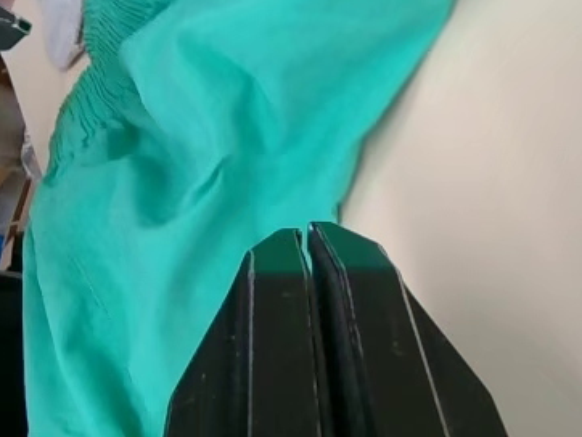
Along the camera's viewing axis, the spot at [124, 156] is 21 cm out.
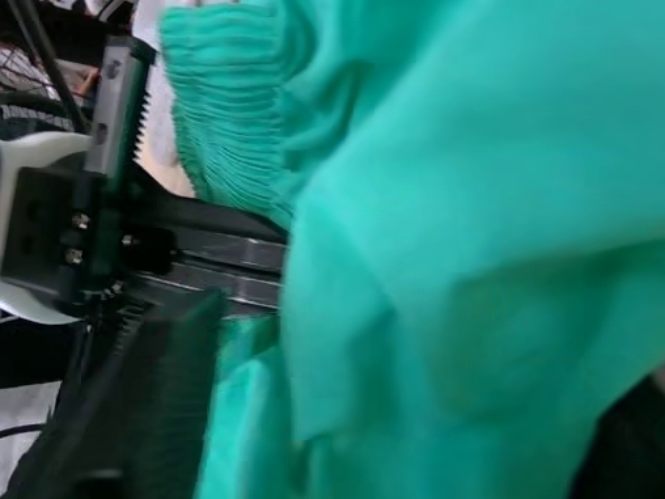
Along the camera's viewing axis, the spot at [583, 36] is 8 cm out.
